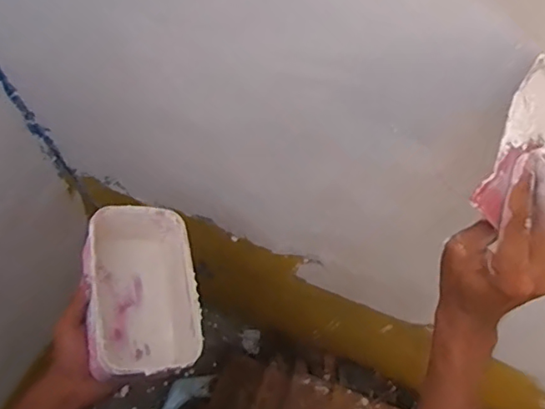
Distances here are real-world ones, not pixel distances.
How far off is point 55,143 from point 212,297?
0.789 m

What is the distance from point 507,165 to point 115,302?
46.1 cm

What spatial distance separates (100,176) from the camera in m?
0.939

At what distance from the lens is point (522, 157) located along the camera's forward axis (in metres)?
0.371

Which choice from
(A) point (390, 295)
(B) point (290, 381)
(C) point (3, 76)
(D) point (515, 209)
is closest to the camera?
(D) point (515, 209)

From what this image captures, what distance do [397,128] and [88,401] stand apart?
1.384 feet

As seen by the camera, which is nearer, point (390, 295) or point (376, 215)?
point (376, 215)

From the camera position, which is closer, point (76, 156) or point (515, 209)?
point (515, 209)

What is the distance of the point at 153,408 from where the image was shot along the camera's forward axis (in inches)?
58.82

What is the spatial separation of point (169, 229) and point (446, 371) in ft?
1.249

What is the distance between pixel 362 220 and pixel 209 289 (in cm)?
86.2

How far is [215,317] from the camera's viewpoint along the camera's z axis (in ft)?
5.095

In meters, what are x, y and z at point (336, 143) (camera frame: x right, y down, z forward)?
(0.068, -0.064, 0.582)

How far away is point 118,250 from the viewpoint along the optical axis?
69.0 centimetres

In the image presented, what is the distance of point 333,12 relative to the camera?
0.413 m

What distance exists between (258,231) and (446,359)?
481 millimetres

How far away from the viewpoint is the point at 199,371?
1494mm

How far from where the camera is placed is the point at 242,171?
2.349 ft

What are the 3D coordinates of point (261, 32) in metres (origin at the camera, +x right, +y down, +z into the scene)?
(-0.009, -0.141, 0.457)

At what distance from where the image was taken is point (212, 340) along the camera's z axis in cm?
147.9

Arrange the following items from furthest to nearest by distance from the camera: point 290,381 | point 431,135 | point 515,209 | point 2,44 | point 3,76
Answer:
point 290,381 → point 3,76 → point 2,44 → point 431,135 → point 515,209

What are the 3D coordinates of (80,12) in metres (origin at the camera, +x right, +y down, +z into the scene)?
(-0.189, -0.189, 0.553)
